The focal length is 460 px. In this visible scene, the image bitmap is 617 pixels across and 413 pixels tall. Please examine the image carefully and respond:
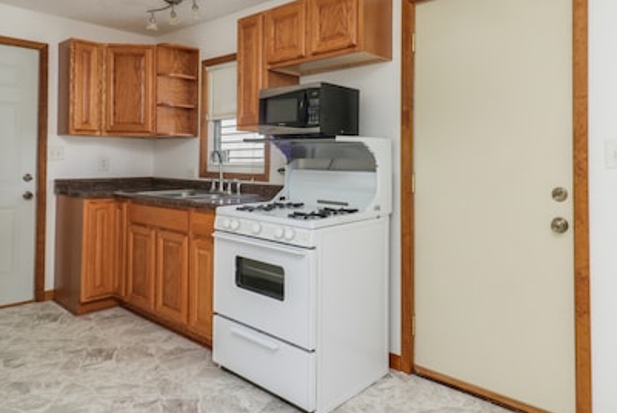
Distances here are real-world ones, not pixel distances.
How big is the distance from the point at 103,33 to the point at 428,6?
3152 mm

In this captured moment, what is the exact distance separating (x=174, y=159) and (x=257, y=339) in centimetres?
247

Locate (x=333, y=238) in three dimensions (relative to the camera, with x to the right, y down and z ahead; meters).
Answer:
(0.13, 0.15, 2.30)

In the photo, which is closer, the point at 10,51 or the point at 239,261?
the point at 239,261

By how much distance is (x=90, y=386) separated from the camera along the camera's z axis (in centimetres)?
261

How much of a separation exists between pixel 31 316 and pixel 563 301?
366 cm

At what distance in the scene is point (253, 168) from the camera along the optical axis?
3758mm

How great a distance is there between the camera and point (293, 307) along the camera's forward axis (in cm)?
230

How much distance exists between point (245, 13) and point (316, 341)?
2645 mm

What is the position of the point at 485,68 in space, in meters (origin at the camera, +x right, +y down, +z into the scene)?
(0.91, -0.71, 2.27)

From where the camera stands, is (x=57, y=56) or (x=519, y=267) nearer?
(x=519, y=267)

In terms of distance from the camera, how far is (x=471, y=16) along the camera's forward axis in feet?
7.51

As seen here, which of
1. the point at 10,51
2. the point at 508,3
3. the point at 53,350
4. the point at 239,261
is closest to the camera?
the point at 508,3

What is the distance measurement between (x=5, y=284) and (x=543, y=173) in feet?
13.3

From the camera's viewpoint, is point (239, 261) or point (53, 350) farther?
point (53, 350)

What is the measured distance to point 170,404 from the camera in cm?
241

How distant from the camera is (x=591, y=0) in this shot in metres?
1.89

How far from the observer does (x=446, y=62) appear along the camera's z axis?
94.8 inches

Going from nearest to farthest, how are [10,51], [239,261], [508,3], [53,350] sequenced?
[508,3] → [239,261] → [53,350] → [10,51]

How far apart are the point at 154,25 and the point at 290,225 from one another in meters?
2.23

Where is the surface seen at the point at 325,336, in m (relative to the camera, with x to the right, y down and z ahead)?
(0.09, 0.62, 2.29)

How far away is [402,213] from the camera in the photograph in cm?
265

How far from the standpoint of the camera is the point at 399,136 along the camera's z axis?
8.66 feet
